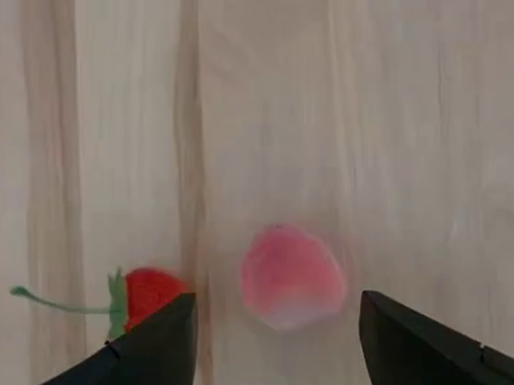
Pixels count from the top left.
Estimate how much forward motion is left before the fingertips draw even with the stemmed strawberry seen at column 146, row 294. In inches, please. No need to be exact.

In the gripper's forward direction, the gap from the tips to the stemmed strawberry seen at column 146, row 294 measures 1 in.

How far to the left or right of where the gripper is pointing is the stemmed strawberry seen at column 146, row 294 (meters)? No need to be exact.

The arm's lateral step to align the jaws with the stemmed strawberry seen at column 146, row 294 is 0.04 m to the left.

